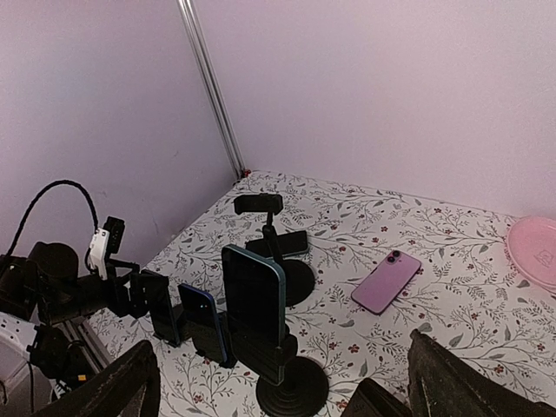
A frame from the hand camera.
distance from the surface at x=292, y=182 to the surface at x=506, y=69 ... 25 inches
measured depth of the surface at x=249, y=208 ... 18 inches
distance camera to the surface at x=292, y=182 ... 35 inches
